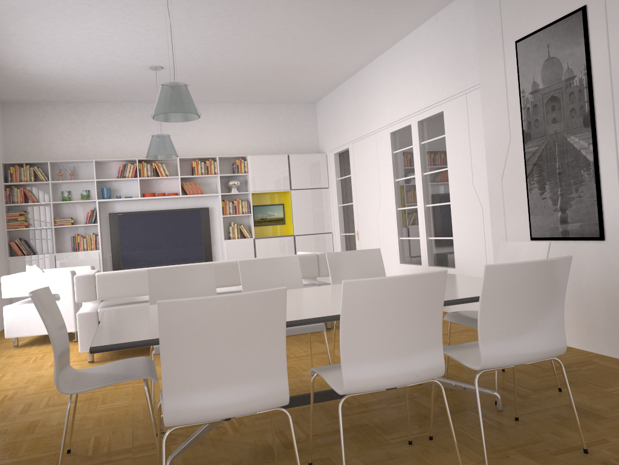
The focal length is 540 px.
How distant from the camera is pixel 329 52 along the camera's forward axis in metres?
7.36

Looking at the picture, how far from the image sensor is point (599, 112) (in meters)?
3.99

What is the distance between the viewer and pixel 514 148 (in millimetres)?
4902

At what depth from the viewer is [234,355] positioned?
6.55 feet

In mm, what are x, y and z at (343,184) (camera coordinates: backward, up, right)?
(-9795, 662, 613)

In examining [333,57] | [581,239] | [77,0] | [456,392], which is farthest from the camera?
[333,57]

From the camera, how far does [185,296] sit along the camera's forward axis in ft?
12.6

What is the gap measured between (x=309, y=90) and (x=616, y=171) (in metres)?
6.17

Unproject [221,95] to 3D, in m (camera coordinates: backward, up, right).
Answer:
(-9.20, 2.16, -1.51)

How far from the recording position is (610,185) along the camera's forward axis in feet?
12.9

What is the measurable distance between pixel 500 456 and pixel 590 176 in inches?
97.2

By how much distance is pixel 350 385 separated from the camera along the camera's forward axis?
2.17 m

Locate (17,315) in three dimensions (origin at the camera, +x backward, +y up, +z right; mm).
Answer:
(-6131, -1072, -3337)

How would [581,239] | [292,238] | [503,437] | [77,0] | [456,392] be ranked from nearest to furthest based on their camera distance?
1. [503,437]
2. [456,392]
3. [581,239]
4. [77,0]
5. [292,238]

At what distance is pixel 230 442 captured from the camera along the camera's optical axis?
2932mm

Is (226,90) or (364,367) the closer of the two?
(364,367)

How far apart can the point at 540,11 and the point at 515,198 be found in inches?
63.4

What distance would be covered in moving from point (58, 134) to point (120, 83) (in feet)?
5.53

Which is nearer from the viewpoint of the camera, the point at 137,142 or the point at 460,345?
the point at 460,345

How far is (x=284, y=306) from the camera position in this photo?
204 cm

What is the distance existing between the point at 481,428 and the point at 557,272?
0.78 m

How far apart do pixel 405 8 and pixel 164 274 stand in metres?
4.10
